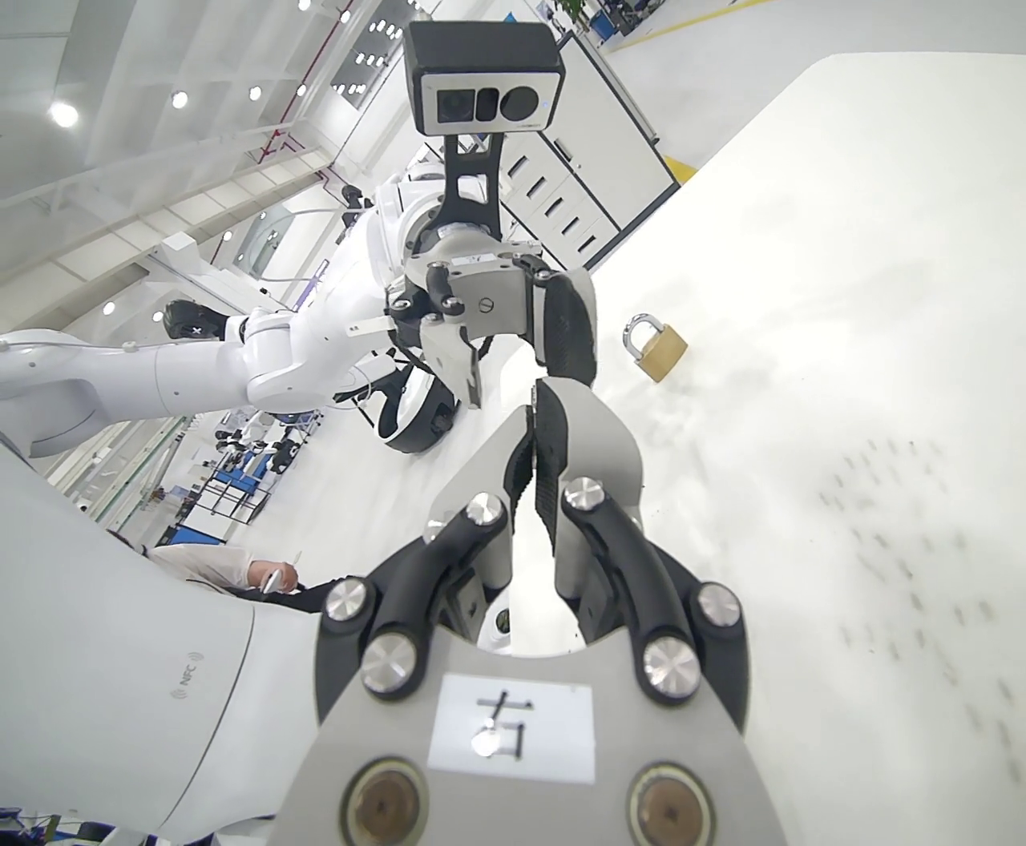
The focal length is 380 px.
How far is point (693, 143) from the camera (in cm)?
214.8
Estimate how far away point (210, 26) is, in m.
3.17
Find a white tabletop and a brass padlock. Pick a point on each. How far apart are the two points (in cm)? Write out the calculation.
White tabletop: pixel (842, 241), depth ~ 27.4 cm
Brass padlock: pixel (660, 351), depth ~ 34.1 cm
Gap in the image plane ~ 13.9 cm
Depth gap = 34.1 - 27.4 = 6.7 cm
Distance = sqrt(gap in the image plane**2 + depth gap**2) = sqrt(13.9**2 + 6.7**2) = 15.4 cm
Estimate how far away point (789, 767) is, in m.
0.15
